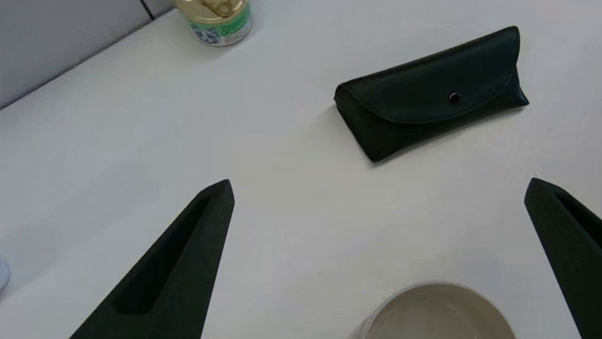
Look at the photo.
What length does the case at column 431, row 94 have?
160 millimetres.
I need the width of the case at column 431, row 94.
66 millimetres.
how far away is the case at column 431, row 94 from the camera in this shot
328 millimetres.
